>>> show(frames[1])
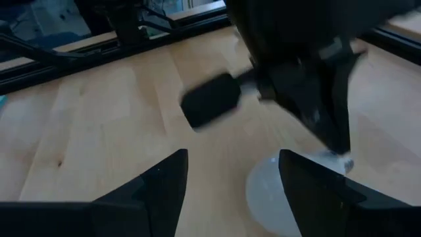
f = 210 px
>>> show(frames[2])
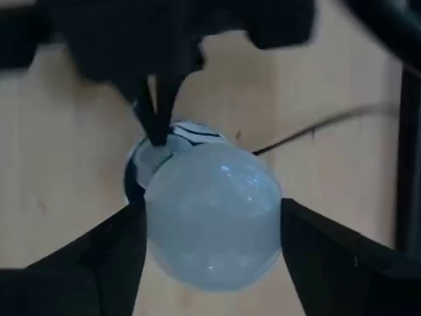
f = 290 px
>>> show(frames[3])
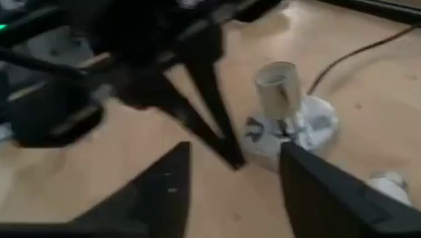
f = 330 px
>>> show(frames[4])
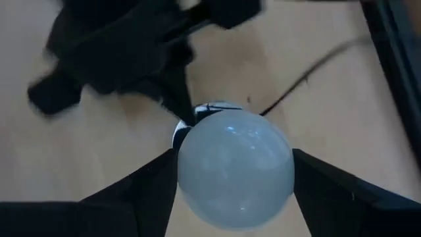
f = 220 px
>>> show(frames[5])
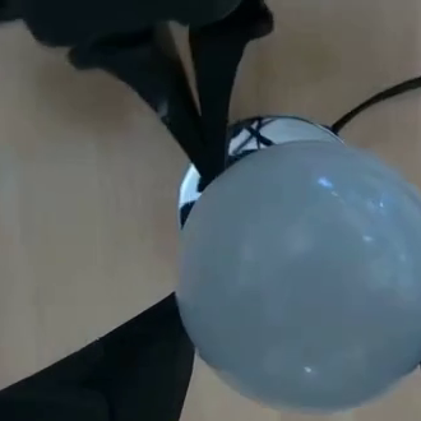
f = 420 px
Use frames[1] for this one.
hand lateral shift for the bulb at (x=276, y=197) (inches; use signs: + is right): +2
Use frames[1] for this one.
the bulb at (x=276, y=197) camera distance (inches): 7
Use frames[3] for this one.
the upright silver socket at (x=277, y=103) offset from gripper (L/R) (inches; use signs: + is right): +2
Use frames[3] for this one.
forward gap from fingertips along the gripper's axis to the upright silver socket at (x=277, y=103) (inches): 7
